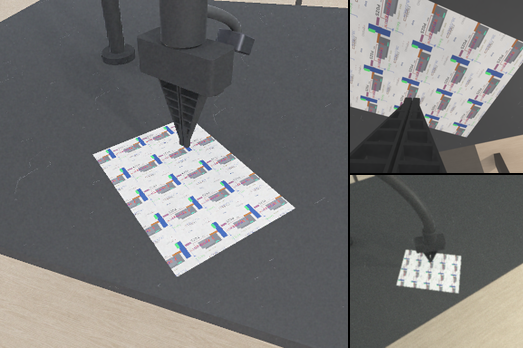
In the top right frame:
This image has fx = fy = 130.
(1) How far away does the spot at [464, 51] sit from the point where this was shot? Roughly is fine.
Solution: approximately 19 cm
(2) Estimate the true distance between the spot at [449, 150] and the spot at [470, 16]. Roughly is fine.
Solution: approximately 171 cm
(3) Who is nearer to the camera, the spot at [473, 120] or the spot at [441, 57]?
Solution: the spot at [441, 57]
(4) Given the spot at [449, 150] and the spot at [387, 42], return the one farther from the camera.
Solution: the spot at [449, 150]
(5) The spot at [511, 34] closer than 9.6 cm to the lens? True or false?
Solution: false
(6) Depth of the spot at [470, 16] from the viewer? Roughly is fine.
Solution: approximately 17 cm
